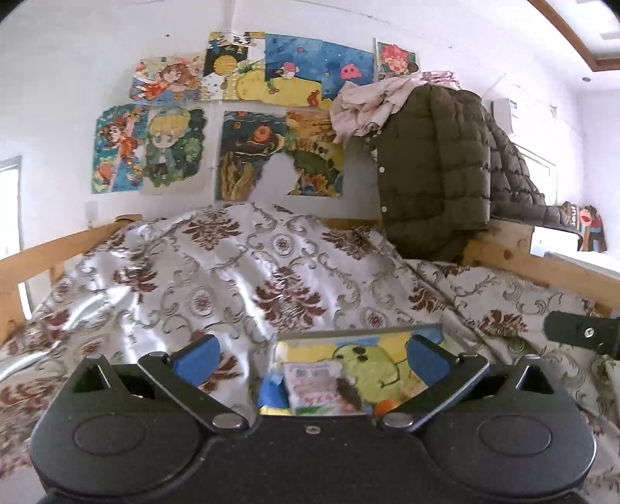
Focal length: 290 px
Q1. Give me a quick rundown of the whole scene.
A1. A patterned cloth with floral medallions is draped over most of the area in front of the gripper, with wooden rails showing around it. A shallow tray or box with a cartoon design sits on the cloth, with a small printed packet in it. Colourful pictures are stuck on the white wall behind, and clothes hang at the upper right.

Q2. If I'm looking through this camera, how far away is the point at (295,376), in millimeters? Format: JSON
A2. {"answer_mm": 455}

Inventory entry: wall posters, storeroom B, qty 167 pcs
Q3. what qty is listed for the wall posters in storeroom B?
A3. 167 pcs

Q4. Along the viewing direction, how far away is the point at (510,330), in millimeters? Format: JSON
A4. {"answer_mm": 466}

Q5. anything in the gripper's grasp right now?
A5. No, nothing held

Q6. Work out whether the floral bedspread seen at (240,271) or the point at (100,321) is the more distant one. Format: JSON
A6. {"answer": "floral bedspread seen at (240,271)"}

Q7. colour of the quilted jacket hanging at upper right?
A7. Dark olive brown

